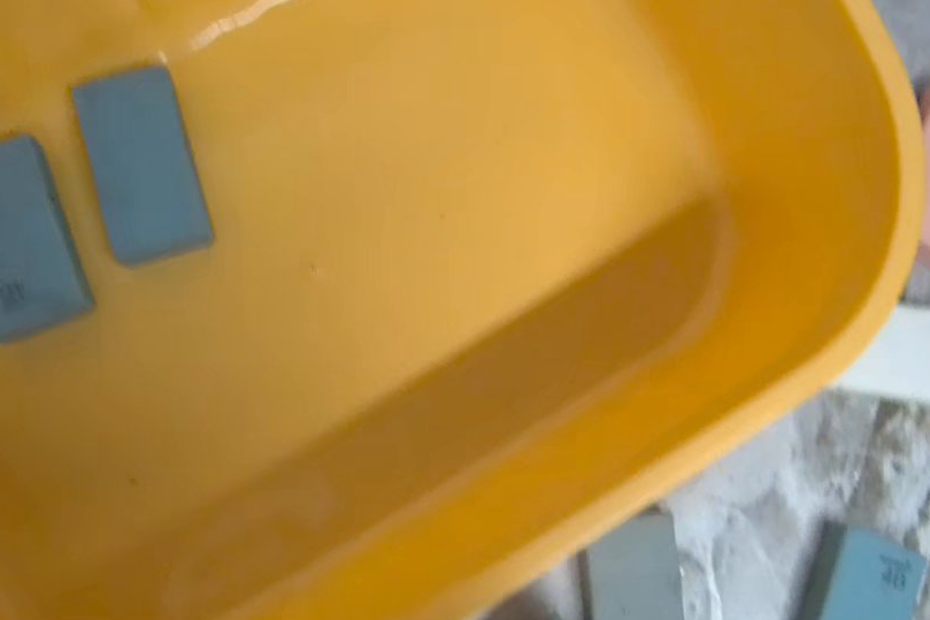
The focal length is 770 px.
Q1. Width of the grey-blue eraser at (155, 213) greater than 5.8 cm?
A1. no

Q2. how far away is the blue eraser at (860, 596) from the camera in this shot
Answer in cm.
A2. approx. 20.4 cm

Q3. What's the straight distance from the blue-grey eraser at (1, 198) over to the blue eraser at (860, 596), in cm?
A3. approx. 23.9 cm

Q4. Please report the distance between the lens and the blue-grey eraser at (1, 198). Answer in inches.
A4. approx. 7.5 in

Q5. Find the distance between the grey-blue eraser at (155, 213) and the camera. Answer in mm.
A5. approx. 192 mm

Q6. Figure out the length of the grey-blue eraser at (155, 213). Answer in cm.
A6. approx. 4.5 cm

